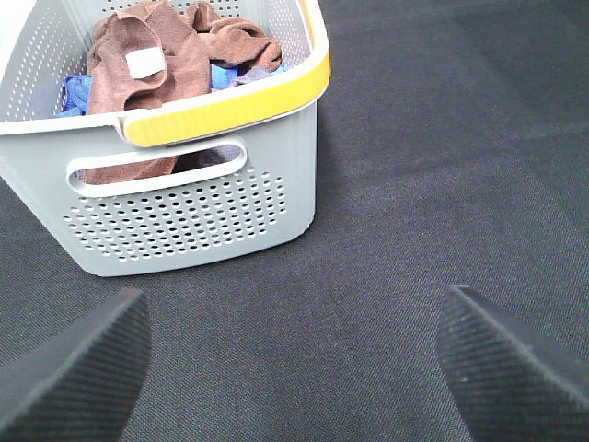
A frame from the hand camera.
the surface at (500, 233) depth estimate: 43.4 centimetres
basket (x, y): (185, 207)
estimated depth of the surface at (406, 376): 35.4 centimetres
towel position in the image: (176, 64)
